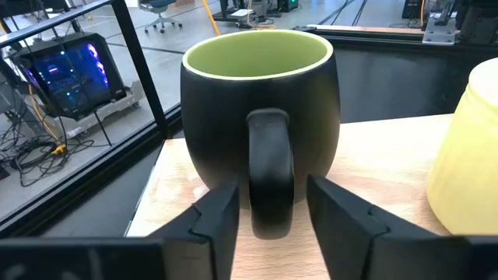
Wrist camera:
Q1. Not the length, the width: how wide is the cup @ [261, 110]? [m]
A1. approximately 0.089 m

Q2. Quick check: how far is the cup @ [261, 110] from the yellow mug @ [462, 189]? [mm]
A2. approximately 124 mm

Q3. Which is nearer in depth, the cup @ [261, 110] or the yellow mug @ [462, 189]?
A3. the cup

